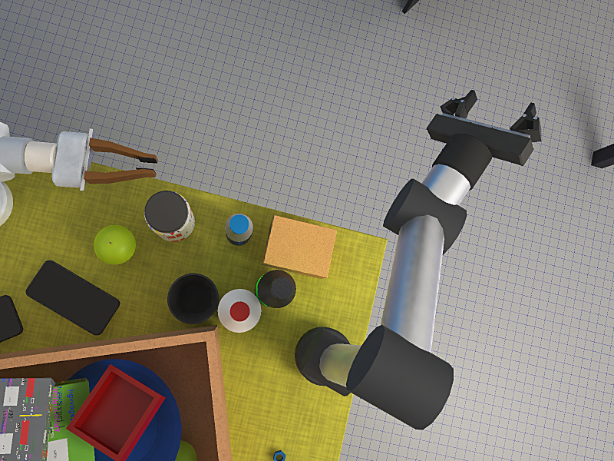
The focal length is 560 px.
Prompt: The bottle located at x=239, y=310 is less than 400 mm from camera, true? True or false?
Response: false

Prompt: The phone located at x=73, y=297 is less than 400 mm from camera, true? True or false?
Response: false

Prompt: Point x=600, y=236 is less than 4000 mm from camera, true? True or false?
Response: true

Prompt: The box located at x=299, y=247 is less than 400 mm from camera, true? True or false?
Response: false

